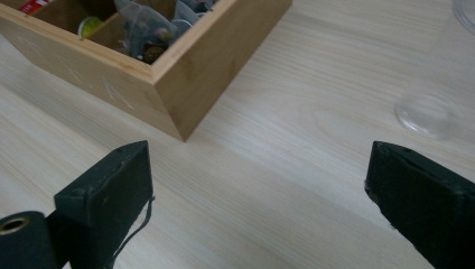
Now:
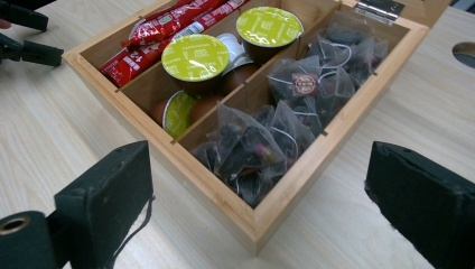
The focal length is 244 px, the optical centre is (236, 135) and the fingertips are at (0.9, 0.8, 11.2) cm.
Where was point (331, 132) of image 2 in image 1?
[216, 8]
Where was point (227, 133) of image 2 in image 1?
[130, 26]
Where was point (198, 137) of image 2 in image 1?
[110, 40]
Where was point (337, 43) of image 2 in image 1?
out of view
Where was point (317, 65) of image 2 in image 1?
out of view
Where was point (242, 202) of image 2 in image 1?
[142, 62]
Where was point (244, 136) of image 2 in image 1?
[143, 23]
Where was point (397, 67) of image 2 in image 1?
out of view
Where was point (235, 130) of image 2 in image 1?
[135, 20]
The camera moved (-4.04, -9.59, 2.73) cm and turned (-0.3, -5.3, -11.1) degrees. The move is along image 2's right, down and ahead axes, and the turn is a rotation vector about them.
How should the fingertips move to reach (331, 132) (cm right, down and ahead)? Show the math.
In image 1: (216, 8)
Lens distortion: small
Without the rotation = (216, 8) rotated by (0.3, 5.3, 11.1) degrees = (263, 7)
Shift in y = 7 - 132 = -125 px
Pixels from centre = 7 - 135 = -128 px
Depth = (focal length · move down - pixels from centre · move ahead) / shift = (244 · (-9.59) - (-128) · 2.73) / (-125) = (-2339.96 - (-349.44)) / (-125) = -1990.52 / (-125) = 15.9 cm
Right of the camera = (x - centre x) · depth / focal length = (331 - 236) · 15.9 / 244 = 6.2 cm
Down from the camera = (y - centre y) · depth / focal length = (132 - 135) · 15.9 / 244 = -0.2 cm
Offset = (right, down, depth) - fingertips = (6.2, -0.2, 15.9) - (0.9, 0.8, 11.2) = (5.3, -1.0, 4.7) cm
Between the fingers? no
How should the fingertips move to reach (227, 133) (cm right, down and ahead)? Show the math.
In image 1: (130, 26)
Lens distortion: small
Without the rotation = (130, 26) rotated by (0.3, 5.3, 11.1) degrees = (178, 12)
Shift in y = 12 - 133 = -121 px
Pixels from centre = 12 - 135 = -123 px
Depth = (focal length · move down - pixels from centre · move ahead) / shift = (244 · (-9.59) - (-123) · 2.73) / (-121) = (-2339.96 - (-335.79)) / (-121) = -2004.17 / (-121) = 16.6 cm
Right of the camera = (x - centre x) · depth / focal length = (227 - 236) · 16.6 / 244 = -0.6 cm
Down from the camera = (y - centre y) · depth / focal length = (133 - 135) · 16.6 / 244 = -0.1 cm
Offset = (right, down, depth) - fingertips = (-0.6, -0.1, 16.6) - (0.9, 0.8, 11.2) = (-1.5, -0.9, 5.4) cm
Between the fingers? no
